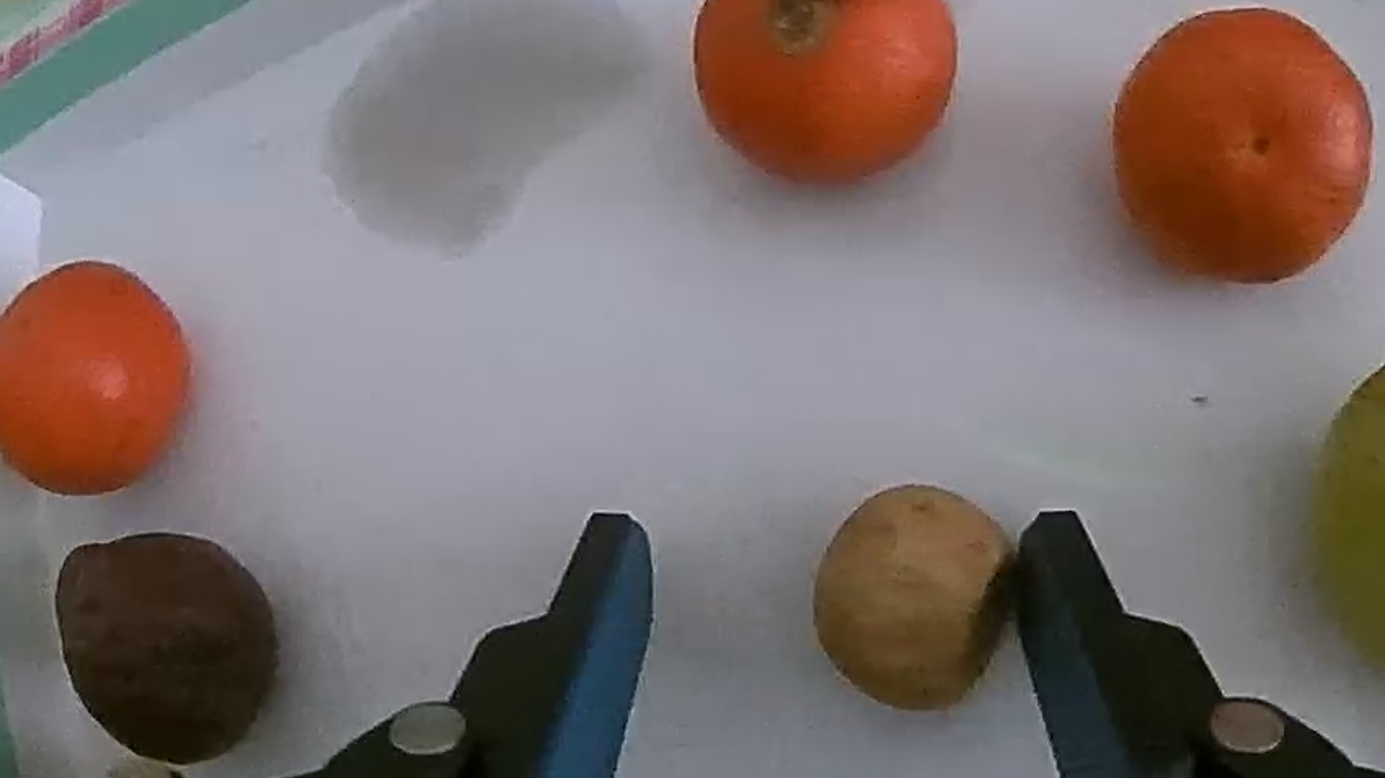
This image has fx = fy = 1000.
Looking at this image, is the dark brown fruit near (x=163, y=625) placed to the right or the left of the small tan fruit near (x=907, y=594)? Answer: left
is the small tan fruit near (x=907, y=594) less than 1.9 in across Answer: yes
